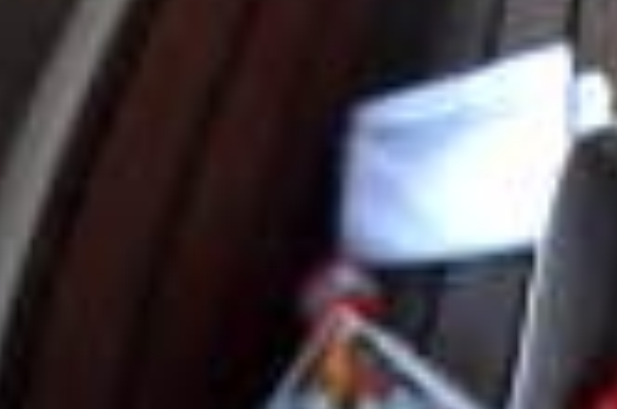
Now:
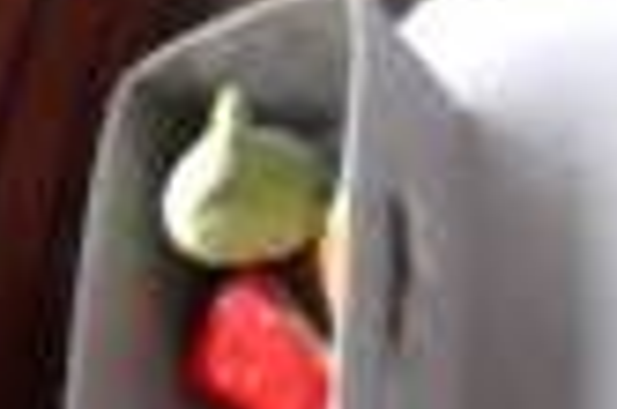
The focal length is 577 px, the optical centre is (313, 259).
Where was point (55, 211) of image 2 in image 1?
[256, 217]
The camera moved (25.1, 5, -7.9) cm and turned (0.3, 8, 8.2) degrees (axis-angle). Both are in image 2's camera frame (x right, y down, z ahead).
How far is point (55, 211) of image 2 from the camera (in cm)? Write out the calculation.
Same point in image 1: (256, 217)
Lens distortion: too large to triangulate
Depth by eye: about 105.4 cm
